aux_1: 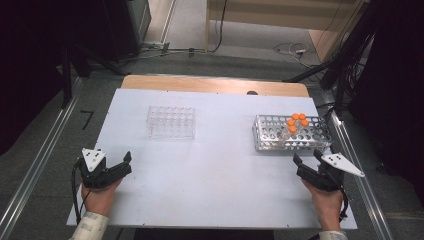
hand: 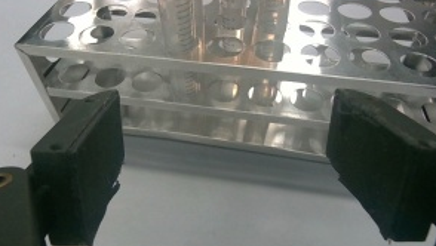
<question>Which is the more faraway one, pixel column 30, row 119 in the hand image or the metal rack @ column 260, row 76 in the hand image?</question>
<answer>pixel column 30, row 119 in the hand image</answer>
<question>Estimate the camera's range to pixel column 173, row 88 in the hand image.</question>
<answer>17.3 cm</answer>
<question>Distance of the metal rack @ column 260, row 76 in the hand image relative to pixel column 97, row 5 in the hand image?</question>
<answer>11.0 cm</answer>
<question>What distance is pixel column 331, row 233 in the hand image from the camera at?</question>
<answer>17.7 cm</answer>
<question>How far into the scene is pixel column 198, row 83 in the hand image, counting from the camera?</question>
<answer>17.4 cm</answer>
